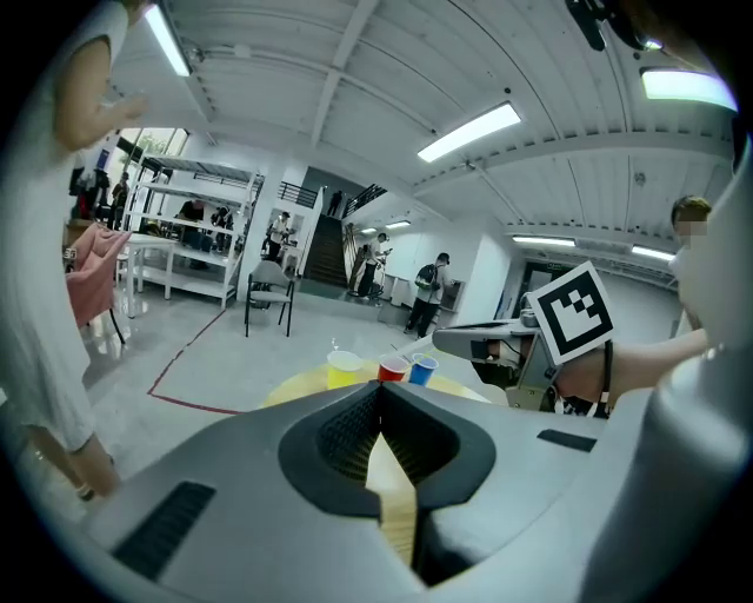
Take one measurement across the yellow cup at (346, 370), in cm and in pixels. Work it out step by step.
Real span ≈ 6.2 cm
Opposite edges: (328, 370), (359, 370)
Span in pixels = 359 - 328 = 31 px
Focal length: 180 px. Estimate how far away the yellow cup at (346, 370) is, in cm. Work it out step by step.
Depth = focal length * real span / span in pixels = 180 * 6.2 / 31 = 36.0 cm
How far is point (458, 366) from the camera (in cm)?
260.4
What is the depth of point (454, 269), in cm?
368.7
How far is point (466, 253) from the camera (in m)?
3.50
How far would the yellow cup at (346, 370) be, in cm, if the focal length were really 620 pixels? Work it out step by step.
Depth = focal length * real span / span in pixels = 620 * 6.2 / 31 = 124.0 cm
